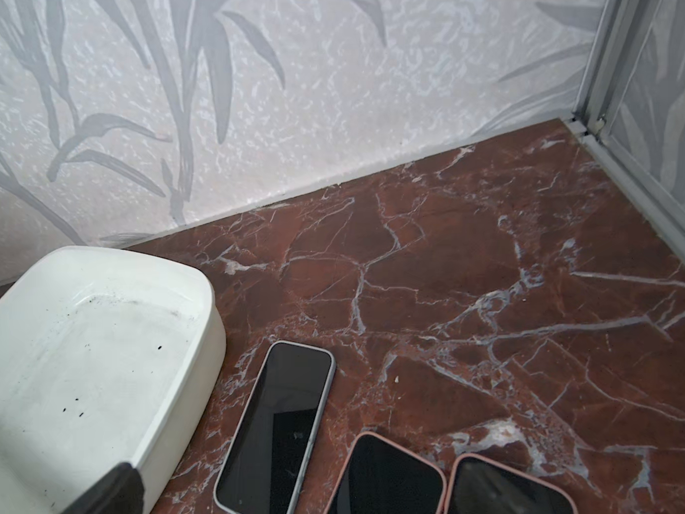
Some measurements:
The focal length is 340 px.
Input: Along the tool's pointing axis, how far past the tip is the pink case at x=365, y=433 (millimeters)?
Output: Still 139mm.
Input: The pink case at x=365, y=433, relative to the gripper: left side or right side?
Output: Easy: right.
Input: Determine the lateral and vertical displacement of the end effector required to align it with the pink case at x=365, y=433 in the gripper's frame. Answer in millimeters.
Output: Move 54mm to the right and 143mm down.
